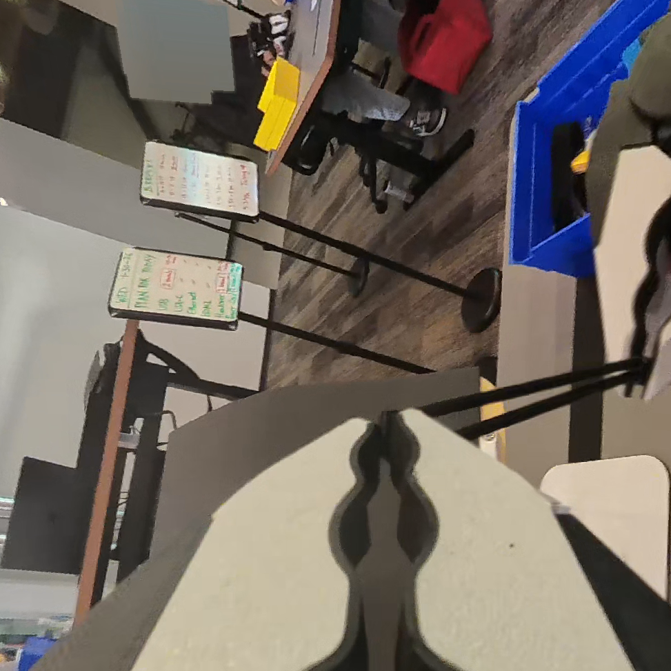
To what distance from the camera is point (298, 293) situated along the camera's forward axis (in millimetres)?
4670

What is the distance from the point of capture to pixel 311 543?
8.3 centimetres

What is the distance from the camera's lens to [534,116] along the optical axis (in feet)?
2.385

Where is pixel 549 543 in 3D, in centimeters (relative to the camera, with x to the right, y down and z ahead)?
(3.4, 3.3, 7.9)

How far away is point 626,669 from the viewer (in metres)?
0.057

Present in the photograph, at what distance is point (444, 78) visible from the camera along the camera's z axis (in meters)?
2.844

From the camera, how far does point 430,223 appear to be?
282.7 centimetres

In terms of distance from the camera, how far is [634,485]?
0.502 metres

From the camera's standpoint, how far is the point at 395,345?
2.826m

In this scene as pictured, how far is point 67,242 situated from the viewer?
4.799 meters
